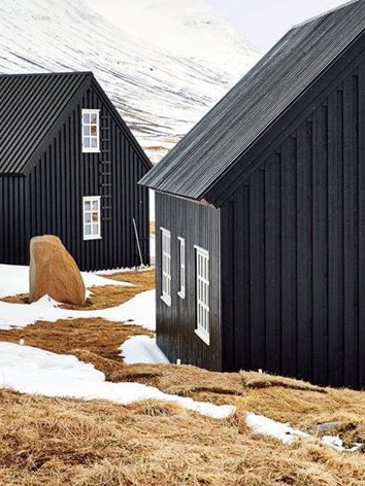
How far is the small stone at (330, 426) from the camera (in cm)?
1032.0
